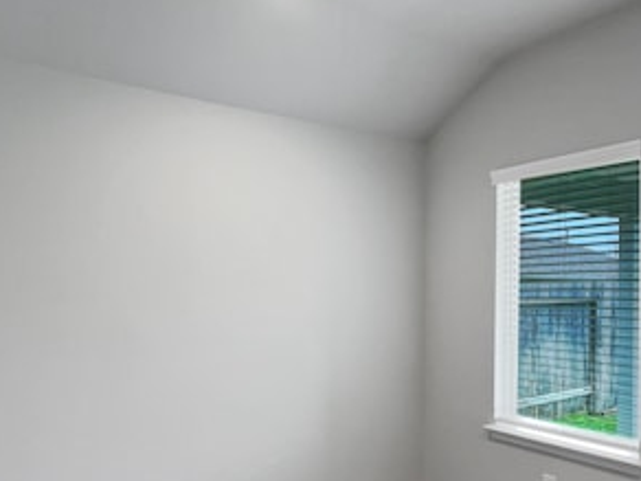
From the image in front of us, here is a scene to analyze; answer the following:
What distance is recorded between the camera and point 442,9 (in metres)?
2.90

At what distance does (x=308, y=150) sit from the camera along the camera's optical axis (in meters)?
3.56

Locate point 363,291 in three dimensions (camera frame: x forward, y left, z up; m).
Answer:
(3.66, -0.28, -0.33)

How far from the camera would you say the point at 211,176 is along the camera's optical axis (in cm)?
326

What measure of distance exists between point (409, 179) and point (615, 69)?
1448mm

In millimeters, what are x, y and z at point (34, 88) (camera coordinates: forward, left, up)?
(2909, 1191, 615)

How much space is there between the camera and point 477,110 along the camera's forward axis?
3.58 metres

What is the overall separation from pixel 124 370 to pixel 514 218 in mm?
2249

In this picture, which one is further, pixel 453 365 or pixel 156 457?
pixel 453 365

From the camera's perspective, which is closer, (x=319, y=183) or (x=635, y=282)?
(x=635, y=282)

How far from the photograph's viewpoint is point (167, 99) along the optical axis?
125 inches

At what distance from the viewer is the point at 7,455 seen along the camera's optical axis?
2672mm

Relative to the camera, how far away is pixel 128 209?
9.95 ft

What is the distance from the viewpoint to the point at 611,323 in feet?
9.22

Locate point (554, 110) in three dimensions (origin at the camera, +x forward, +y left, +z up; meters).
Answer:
(3.08, -1.23, 0.66)

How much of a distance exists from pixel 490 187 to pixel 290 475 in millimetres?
2022

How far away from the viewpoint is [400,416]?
12.2 feet

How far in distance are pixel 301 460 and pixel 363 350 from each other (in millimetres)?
748

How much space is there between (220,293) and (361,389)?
1056 millimetres

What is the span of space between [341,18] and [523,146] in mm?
1149

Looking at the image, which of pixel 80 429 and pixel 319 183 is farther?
pixel 319 183
